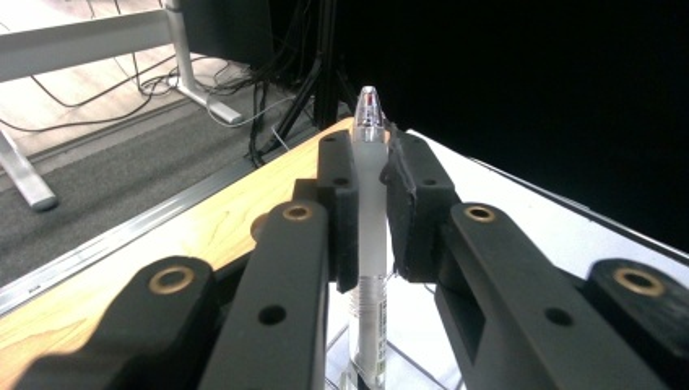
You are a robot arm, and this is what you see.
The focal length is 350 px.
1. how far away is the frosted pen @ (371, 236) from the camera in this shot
The frosted pen @ (371, 236) has a depth from the camera of 10.0 cm.
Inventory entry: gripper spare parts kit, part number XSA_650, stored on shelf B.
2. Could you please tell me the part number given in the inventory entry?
XSA_650
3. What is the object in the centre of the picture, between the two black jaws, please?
A translucent pen
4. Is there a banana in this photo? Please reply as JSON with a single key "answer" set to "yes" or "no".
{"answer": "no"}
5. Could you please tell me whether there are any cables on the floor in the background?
Yes, there are several cables lying on the floor in the background.
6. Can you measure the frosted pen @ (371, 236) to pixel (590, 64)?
The vector from the frosted pen @ (371, 236) to pixel (590, 64) has a length of 110.1 cm.
